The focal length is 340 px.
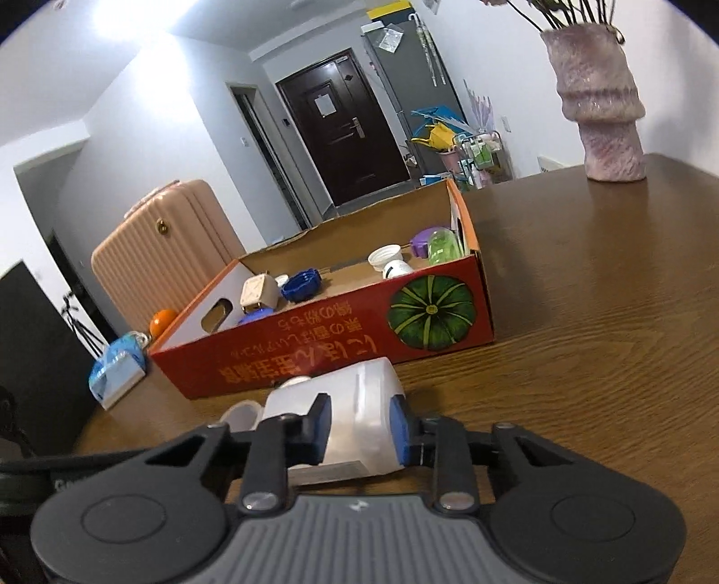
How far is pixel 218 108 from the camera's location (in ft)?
8.12

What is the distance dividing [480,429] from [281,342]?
0.516 ft

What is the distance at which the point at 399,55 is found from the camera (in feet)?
7.08

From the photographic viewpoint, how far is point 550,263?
27.2cm

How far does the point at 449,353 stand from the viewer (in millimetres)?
236

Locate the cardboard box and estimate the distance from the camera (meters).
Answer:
(315,355), 0.256 meters

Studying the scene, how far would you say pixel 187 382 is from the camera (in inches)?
12.43

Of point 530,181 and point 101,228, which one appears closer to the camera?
point 530,181

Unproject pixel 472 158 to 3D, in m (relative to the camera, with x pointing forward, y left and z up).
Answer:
(1.703, -0.652, 0.953)

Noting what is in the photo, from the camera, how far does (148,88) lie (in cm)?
199.5

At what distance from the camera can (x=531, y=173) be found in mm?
1357

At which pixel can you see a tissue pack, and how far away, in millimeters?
[117, 369], 435 millimeters

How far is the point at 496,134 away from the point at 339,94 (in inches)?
125.87

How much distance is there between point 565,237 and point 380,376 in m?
0.26

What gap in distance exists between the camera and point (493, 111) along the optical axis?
1.53 meters

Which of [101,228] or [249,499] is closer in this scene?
[249,499]

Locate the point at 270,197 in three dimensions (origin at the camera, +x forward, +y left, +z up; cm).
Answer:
(316.0, 91.2, 127.5)

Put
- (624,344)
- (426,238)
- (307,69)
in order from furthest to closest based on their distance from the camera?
(307,69) > (426,238) > (624,344)

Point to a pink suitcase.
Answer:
[166, 252]

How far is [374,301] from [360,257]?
23.8 cm
